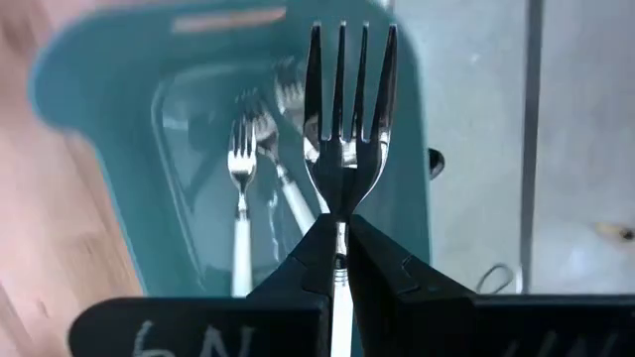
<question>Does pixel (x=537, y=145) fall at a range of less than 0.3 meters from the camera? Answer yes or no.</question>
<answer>No</answer>
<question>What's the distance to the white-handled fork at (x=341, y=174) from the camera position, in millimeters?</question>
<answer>The white-handled fork at (x=341, y=174) has a depth from the camera of 101 millimeters.</answer>
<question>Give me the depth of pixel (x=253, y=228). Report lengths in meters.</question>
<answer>The z-distance from the camera to pixel (x=253, y=228) is 0.294 meters.</answer>
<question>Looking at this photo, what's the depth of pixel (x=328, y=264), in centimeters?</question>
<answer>The z-distance from the camera to pixel (x=328, y=264) is 7.1 centimeters.</answer>
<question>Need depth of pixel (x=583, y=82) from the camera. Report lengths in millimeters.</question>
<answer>Pixel (x=583, y=82) sits 362 millimeters from the camera.</answer>
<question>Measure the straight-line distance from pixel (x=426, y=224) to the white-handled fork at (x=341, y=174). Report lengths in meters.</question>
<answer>The white-handled fork at (x=341, y=174) lies at a distance from pixel (x=426, y=224) of about 0.131 meters.</answer>
